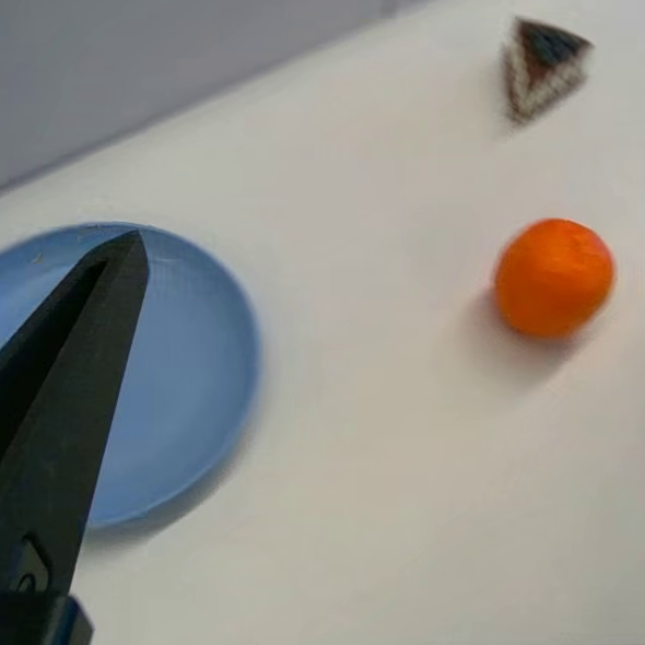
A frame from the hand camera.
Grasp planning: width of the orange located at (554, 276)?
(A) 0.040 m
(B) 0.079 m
(B)
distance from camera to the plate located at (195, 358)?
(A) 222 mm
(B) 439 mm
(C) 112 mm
(B)
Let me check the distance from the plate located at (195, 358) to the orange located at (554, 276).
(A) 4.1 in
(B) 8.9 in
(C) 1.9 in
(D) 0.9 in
(B)
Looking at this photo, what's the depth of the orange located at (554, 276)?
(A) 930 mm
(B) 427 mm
(B)
